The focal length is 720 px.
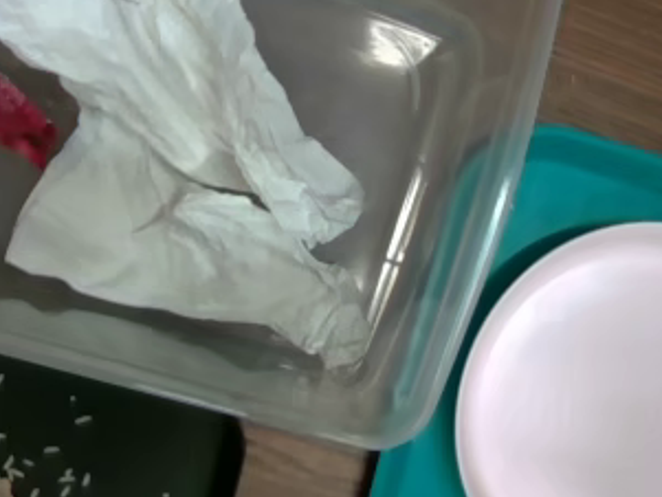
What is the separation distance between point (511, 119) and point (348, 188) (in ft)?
0.296

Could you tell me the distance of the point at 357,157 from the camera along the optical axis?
33.6cm

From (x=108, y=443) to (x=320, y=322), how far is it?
0.371 ft

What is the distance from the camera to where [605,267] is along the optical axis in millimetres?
342

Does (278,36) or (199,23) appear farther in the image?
(278,36)

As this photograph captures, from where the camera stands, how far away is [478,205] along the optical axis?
0.802 feet

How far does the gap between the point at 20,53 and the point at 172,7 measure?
0.061m

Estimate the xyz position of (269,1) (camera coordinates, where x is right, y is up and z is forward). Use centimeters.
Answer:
(-2.7, 11.1, 33.2)

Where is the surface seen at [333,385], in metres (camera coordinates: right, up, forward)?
(0.001, -0.063, 0.326)

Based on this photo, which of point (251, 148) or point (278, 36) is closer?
point (251, 148)

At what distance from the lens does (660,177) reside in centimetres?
34.5

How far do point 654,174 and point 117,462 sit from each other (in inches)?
11.38

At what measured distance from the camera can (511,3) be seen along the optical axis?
0.253 meters

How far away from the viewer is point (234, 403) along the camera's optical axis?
28.1 centimetres

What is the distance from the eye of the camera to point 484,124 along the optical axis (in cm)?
32.9

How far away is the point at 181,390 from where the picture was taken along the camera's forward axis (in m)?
0.281

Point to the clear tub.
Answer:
(506, 51)
